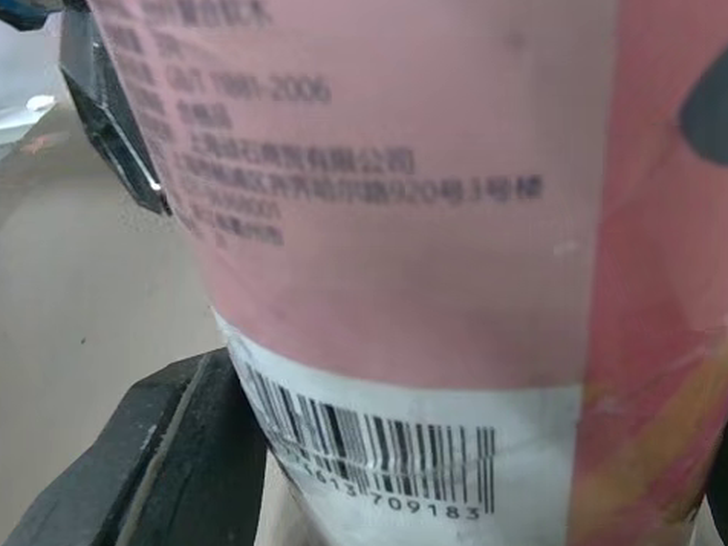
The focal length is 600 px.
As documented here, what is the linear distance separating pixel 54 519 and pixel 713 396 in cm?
6.4

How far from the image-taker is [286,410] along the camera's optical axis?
2.36 inches

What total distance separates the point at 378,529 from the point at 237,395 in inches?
0.97

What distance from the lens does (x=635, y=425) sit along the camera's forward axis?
0.053 m

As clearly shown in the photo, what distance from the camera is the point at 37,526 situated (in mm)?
57

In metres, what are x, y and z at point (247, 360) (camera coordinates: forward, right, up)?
(0.060, -0.012, -0.009)

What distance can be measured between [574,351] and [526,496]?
0.016 m

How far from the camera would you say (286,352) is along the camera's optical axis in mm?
56

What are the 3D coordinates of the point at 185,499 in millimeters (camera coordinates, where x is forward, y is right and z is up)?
(61, -18, -23)

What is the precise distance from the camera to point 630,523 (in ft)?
0.193

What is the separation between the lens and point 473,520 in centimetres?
5.7

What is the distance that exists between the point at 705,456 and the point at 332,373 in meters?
0.041

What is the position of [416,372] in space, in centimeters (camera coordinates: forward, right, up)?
(5.0, 0.4, -0.8)

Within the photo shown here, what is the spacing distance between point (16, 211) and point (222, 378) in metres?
0.179

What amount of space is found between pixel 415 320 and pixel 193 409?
33mm

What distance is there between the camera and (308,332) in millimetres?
53

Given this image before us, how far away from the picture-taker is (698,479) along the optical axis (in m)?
0.062

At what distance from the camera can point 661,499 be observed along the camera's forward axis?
0.193 ft
